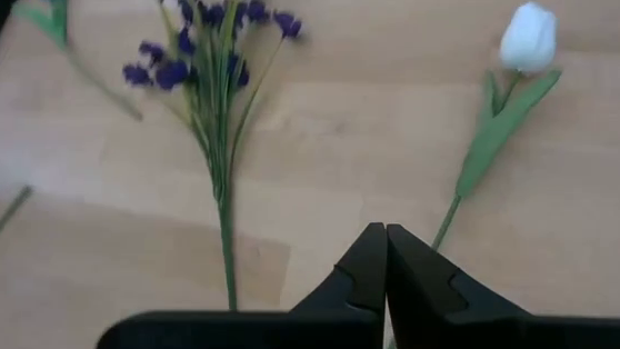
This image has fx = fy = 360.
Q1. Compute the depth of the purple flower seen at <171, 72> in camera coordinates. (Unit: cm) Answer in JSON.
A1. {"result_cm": 33.5}

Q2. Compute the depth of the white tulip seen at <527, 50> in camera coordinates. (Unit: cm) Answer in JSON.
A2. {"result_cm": 23.7}

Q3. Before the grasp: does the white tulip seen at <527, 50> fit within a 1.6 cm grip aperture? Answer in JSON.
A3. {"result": false}

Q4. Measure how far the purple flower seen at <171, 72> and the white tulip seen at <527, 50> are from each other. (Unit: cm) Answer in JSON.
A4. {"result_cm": 30.4}

